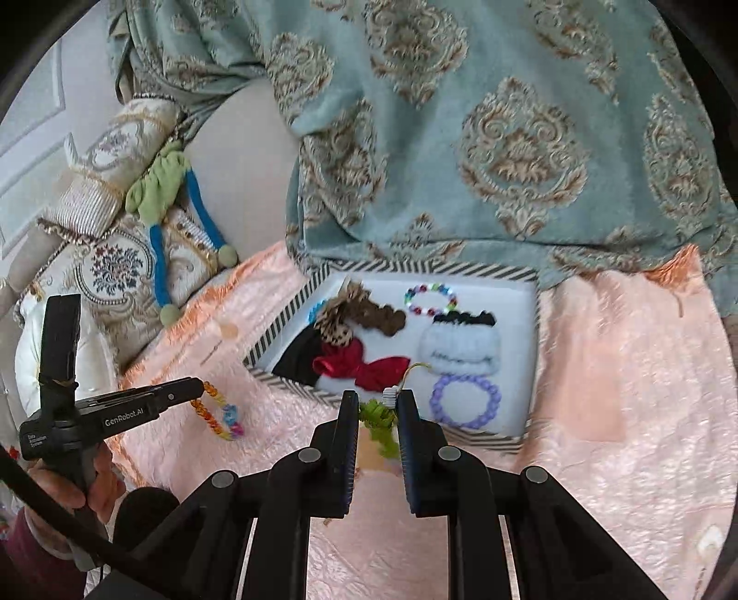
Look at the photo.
greater camera distance (the spot at (432, 139), the spot at (264, 115)) - The spot at (264, 115)
the spot at (413, 225) range from camera - 18 inches
deeper object, the striped box located at (277, 330) vs the orange beads located at (205, 413) - The striped box
the spot at (180, 308) or the spot at (545, 241) in front - The spot at (545, 241)
